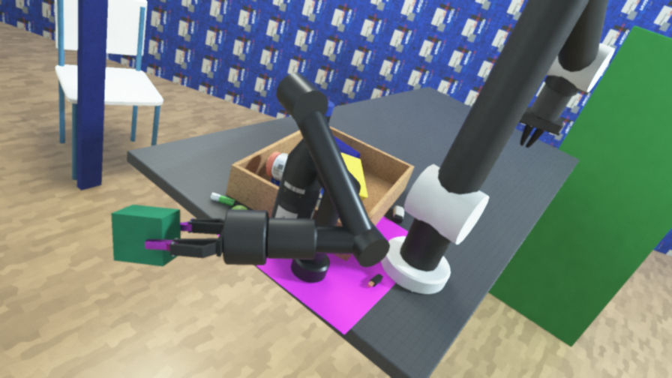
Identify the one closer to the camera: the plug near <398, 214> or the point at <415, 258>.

the point at <415, 258>

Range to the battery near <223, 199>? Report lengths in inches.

about 37 in

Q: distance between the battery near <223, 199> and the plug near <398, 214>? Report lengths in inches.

about 16 in

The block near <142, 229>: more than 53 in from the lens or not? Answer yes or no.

no

